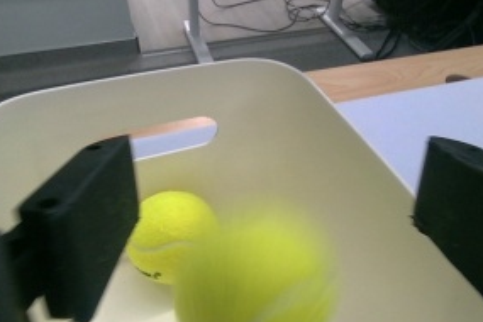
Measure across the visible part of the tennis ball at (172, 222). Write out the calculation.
Real span ≈ 6.1 cm
Opposite edges: (137, 266), (195, 196)
Span in pixels = √((195 − 137)² + (266 − 196)²) = 91 px
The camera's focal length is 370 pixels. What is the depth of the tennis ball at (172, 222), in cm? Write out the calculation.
Depth = focal length × real span / span in pixels = 370 × 6.1 / 91 = 24.8 cm
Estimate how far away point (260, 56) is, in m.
1.794
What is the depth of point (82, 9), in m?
1.523
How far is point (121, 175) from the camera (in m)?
0.093
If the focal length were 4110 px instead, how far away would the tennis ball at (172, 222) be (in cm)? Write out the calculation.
Depth = focal length × real span / span in pixels = 4110 × 6.1 / 91 = 275.5 cm
